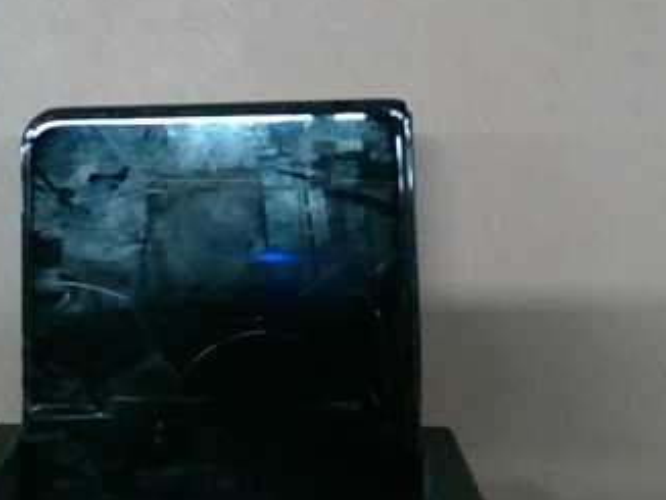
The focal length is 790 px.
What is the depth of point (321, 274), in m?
0.14
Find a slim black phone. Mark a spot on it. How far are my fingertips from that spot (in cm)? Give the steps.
Where the fingertips would meet: at (222, 457), depth ≈ 16.4 cm
Slim black phone: at (221, 311), depth ≈ 13.6 cm
Forward = object depth - fingertip depth = 13.6 - 16.4 = -2.8 cm
Right of the fingertips ≈ 0.2 cm
Down from the fingertips ≈ -3.6 cm
Distance = sqrt(forward^2 + right^2 + down^2) = sqrt((-2.8)^2 + 0.2^2 + (-3.6)^2) = 4.6 cm
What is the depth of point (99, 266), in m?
0.14
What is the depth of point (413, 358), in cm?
13.6
